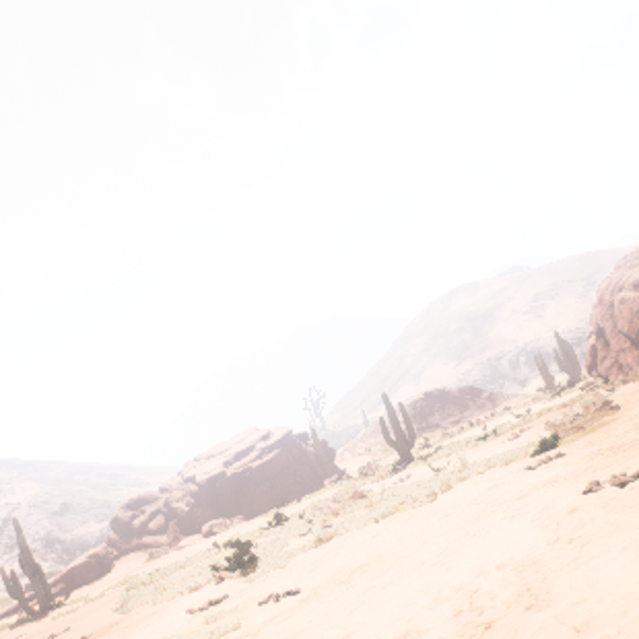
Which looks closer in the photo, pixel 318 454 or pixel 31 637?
pixel 31 637

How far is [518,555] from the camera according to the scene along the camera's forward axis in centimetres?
544

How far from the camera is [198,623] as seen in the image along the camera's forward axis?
27.6ft

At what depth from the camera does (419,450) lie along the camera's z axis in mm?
33109

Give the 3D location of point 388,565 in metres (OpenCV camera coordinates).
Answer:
(0.79, 2.86, 7.21)

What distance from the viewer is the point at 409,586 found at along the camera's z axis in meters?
5.91

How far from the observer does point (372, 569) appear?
7.49 metres

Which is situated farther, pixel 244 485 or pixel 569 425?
pixel 244 485

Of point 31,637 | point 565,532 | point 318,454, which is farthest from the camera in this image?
point 318,454

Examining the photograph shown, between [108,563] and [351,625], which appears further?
[108,563]

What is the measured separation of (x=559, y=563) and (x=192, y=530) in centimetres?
3136

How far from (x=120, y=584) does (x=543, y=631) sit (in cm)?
2184

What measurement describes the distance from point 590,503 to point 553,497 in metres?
1.01

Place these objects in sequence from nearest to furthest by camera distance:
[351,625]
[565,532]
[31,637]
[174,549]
[351,625] → [565,532] → [31,637] → [174,549]

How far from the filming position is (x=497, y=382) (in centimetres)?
7157

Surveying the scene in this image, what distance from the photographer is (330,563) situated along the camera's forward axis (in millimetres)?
9036

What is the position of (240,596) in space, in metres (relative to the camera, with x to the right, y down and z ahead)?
(-1.20, 4.21, 9.39)

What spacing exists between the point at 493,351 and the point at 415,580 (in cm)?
7295

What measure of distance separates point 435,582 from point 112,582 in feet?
78.9

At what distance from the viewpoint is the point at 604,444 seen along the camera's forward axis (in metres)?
9.77

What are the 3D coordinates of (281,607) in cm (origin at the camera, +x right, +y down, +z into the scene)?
(-45, 342, 735)

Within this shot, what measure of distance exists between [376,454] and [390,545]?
123 feet

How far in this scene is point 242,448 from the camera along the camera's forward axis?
125 feet
